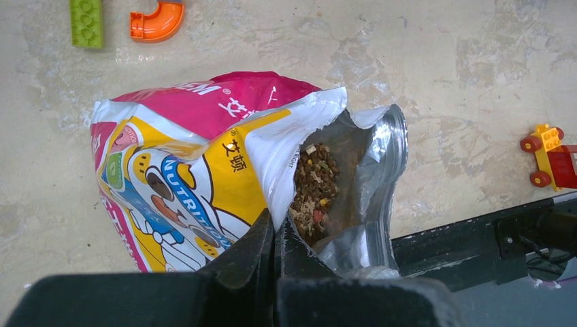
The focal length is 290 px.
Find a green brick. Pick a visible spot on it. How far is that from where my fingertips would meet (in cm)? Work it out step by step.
Where the fingertips would meet: pixel (277, 214), depth ≈ 14.8 cm
Green brick: pixel (86, 22), depth ≈ 35.1 cm
Forward = object depth − fingertip depth = 35.1 − 14.8 = 20.3 cm
Right of the fingertips ≈ -24.3 cm
Down from the fingertips ≈ -19.8 cm
Straight-line distance = √(forward² + right² + down²) = √(20.3² + (-24.3)² + (-19.8)²) = 37.3 cm
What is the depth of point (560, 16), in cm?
51.0
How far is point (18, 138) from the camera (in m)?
0.361
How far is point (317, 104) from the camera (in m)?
0.161
